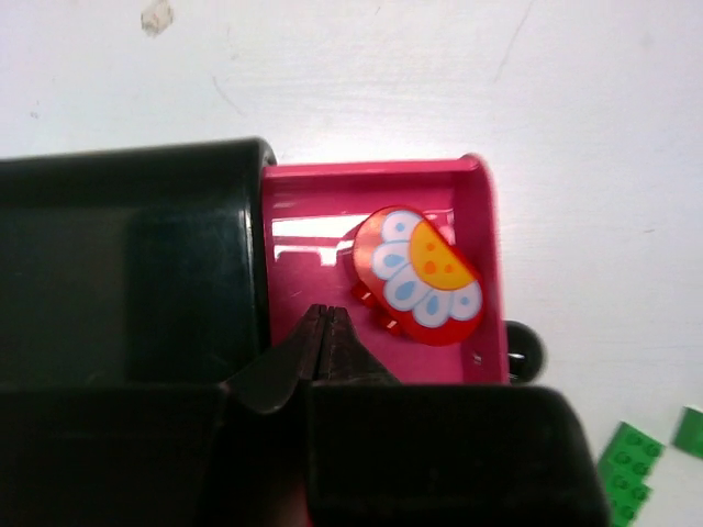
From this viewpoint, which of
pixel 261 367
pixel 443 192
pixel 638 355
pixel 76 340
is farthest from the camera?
pixel 638 355

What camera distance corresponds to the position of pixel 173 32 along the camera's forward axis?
33.6 centimetres

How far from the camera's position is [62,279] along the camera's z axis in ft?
0.495

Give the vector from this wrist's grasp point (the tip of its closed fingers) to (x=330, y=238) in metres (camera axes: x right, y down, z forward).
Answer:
(-0.001, -0.030, 0.047)

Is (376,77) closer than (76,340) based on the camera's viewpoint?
No

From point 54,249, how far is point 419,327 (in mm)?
139

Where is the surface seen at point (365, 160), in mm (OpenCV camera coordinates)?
(17, -83, 333)

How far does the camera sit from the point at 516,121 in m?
0.332

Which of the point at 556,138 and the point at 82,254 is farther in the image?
the point at 556,138

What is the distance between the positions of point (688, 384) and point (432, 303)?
28.7 cm

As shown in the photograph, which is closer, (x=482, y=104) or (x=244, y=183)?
(x=244, y=183)

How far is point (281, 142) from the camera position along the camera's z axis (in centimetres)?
33.4

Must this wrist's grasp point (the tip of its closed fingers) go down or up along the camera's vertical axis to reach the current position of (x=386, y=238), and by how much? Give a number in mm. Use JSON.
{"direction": "up", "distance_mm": 28}

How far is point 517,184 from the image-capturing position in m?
0.331

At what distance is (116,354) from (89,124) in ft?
0.869

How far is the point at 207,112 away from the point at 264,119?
0.045 m

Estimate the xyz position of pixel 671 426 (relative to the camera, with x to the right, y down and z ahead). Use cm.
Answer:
(25.3, 12.2, 32.8)

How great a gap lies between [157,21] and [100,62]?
0.055 metres

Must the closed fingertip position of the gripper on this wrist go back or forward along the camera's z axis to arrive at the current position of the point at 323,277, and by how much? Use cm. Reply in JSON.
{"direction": "forward", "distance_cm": 4.7}

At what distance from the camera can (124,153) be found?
164 mm

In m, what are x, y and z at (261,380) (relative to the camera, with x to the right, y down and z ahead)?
(-0.016, 0.022, 0.083)

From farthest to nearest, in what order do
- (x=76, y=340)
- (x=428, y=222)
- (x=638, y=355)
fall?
(x=638, y=355)
(x=428, y=222)
(x=76, y=340)

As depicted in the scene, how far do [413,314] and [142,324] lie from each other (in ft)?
0.332

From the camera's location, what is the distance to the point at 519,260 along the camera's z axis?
0.331m

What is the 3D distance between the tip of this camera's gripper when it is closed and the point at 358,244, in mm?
37

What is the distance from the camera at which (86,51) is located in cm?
33.7

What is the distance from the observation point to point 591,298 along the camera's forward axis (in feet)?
1.082
